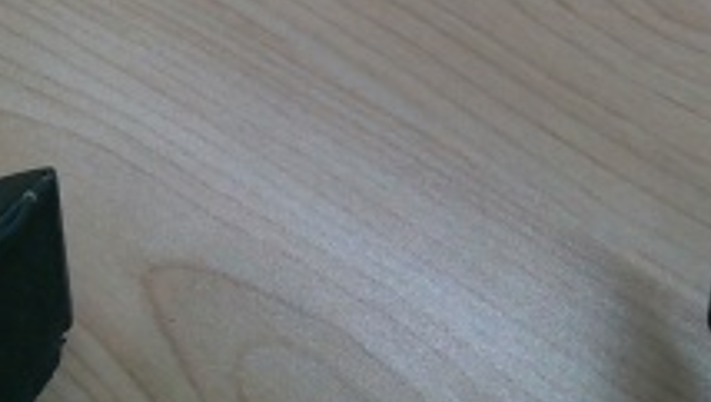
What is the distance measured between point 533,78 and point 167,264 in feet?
0.235

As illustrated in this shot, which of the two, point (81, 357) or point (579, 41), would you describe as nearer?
point (81, 357)

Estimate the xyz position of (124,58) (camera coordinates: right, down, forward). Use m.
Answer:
(-0.043, -0.027, 0.131)

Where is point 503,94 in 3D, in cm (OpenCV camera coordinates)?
(2.6, -1.9, 12.9)

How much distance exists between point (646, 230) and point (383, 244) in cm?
4.3

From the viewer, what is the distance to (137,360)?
109mm

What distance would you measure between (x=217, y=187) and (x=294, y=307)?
2.5 centimetres

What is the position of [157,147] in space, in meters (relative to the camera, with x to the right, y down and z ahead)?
(-0.034, -0.009, 0.124)

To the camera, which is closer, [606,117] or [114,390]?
[114,390]

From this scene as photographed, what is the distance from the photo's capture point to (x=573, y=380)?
0.360ft

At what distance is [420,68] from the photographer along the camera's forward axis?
13.1 centimetres

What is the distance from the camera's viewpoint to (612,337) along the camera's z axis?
11.2 centimetres

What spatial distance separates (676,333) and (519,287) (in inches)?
0.94

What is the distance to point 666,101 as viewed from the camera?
0.424 ft

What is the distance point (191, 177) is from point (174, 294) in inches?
0.80

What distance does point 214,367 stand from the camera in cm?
10.9

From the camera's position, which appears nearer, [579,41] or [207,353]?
[207,353]

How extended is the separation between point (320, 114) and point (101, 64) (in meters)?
0.042

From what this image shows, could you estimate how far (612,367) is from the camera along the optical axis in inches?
4.36

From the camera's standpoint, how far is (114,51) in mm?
132

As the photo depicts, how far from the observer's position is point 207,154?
0.124 m
